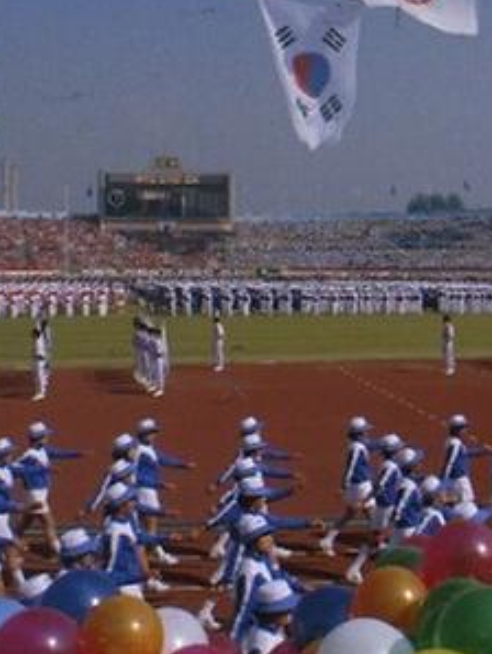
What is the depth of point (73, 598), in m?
5.73
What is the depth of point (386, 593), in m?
5.29
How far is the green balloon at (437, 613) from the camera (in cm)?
467.6
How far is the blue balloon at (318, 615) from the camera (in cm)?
547.3
